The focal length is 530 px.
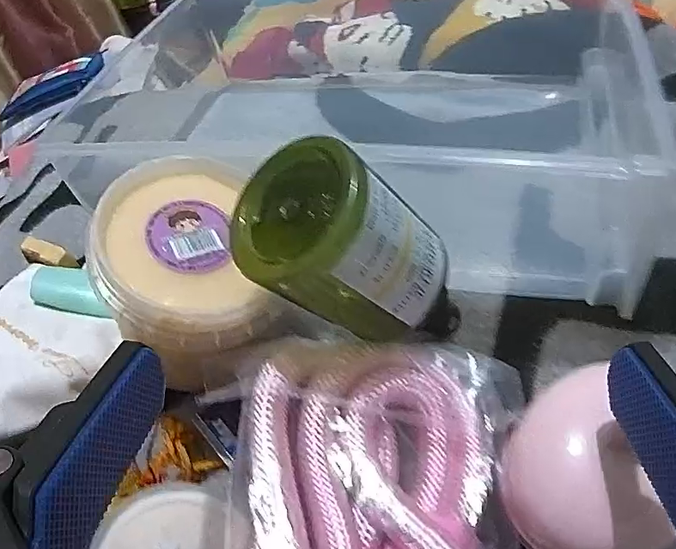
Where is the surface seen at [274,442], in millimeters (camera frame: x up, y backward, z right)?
(-43, -131, -17)

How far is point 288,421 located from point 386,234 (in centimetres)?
5.5

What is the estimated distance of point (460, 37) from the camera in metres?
0.268

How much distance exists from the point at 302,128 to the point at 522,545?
236 millimetres

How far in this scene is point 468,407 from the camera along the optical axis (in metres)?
0.148

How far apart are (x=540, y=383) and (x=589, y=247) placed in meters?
0.050

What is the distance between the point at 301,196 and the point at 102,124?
17.0cm

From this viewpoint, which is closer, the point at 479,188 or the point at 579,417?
the point at 579,417

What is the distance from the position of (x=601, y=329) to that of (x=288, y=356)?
0.374 feet

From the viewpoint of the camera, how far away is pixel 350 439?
0.136m

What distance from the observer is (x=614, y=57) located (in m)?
0.200

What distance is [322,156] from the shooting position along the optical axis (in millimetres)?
128

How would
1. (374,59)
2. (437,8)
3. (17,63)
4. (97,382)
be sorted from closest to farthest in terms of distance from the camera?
(97,382), (437,8), (374,59), (17,63)

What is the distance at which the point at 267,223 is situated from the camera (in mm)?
133

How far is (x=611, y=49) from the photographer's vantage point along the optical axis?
8.34 inches

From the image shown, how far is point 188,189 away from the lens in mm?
171

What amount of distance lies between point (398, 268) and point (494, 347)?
7.2 cm

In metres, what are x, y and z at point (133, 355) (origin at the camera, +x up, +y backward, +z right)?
(-0.018, -0.104, -0.042)

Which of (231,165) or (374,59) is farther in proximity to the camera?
(374,59)

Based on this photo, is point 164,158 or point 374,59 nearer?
point 164,158

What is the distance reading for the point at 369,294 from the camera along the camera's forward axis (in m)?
0.133

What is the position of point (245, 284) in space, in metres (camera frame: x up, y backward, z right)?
(-0.003, -0.155, -0.027)

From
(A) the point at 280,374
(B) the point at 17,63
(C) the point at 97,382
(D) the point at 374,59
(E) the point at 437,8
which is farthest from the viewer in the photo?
(B) the point at 17,63
